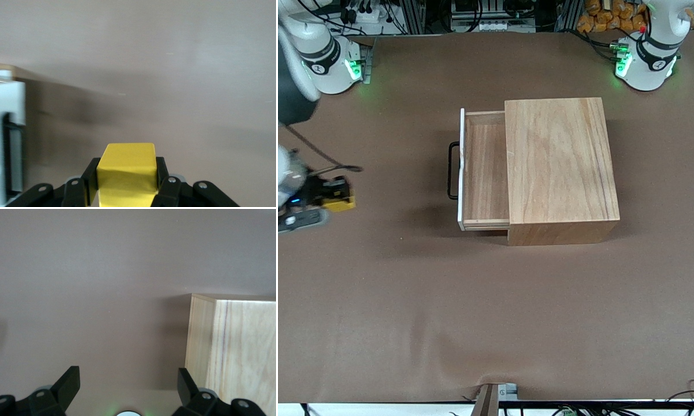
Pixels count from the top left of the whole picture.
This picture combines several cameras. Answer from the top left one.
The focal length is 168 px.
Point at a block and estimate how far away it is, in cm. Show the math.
Pixel: (126, 172)
Edges: (97, 175), (156, 174)
Apparent span = sqrt((156 - 97)**2 + (175 - 174)**2) = 59 px
Actual span ~ 4.7 cm
Depth = focal length * actual span / apparent span = 168 * 4.7 / 59 = 13.4 cm
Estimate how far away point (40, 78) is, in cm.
45.1
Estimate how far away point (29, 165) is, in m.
0.519
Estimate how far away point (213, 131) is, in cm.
41.2
